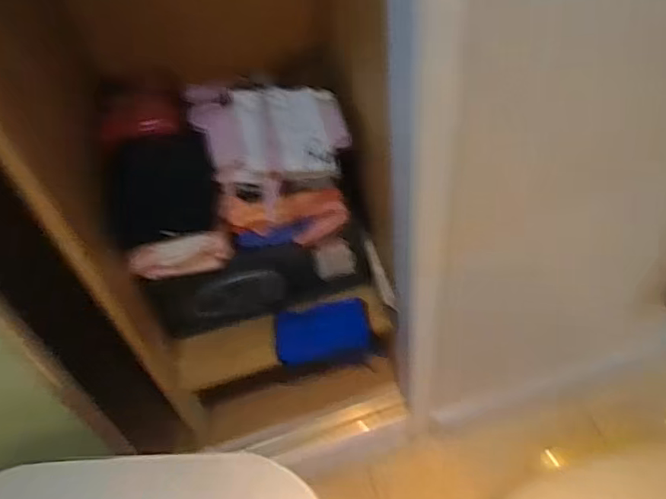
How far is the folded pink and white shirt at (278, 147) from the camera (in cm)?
91.3
